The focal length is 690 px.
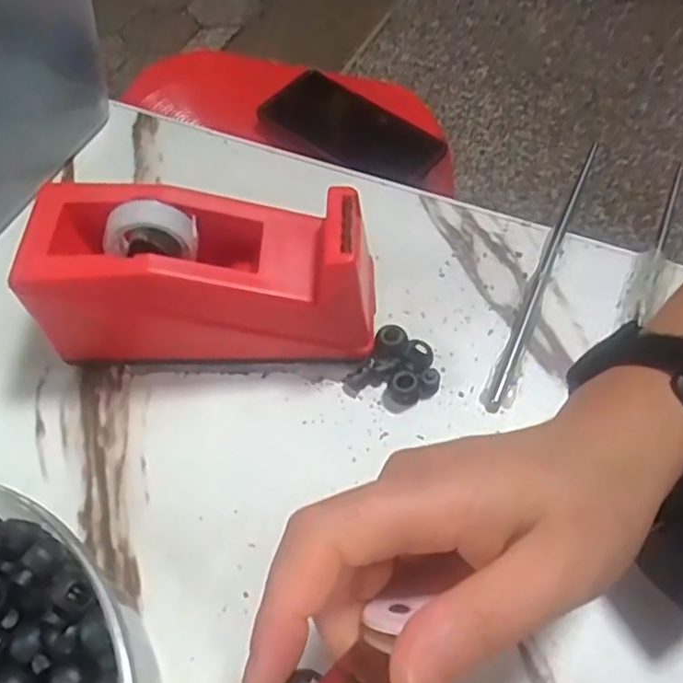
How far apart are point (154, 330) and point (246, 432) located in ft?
0.20

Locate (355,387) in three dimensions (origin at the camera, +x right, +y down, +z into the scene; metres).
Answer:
(0.007, 0.021, 0.324)

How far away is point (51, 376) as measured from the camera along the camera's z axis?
33.7cm

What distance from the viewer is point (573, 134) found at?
4.808 feet

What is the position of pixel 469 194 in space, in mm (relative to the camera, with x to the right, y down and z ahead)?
(255, -292, 1367)

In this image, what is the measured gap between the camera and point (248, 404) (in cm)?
32.4

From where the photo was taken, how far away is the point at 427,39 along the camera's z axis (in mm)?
1571

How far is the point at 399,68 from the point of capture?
151.3 cm

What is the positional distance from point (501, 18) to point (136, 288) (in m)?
1.53

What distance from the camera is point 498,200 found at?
4.462 feet

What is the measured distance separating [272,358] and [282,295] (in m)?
0.04

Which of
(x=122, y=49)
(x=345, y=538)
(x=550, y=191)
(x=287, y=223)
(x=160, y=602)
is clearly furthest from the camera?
(x=122, y=49)

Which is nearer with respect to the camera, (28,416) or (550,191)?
(28,416)

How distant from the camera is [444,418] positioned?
12.41 inches

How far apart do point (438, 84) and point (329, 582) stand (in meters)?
1.43

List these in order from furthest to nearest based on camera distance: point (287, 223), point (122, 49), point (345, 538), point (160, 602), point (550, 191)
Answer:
point (122, 49)
point (550, 191)
point (287, 223)
point (160, 602)
point (345, 538)

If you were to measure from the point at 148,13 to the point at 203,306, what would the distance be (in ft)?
4.99

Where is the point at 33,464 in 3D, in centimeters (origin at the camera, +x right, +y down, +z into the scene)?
(-13.9, 5.5, 31.4)

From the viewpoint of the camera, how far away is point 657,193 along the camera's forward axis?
1386 mm

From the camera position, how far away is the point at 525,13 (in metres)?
1.62

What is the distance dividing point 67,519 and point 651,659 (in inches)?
9.45

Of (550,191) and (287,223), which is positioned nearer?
(287,223)
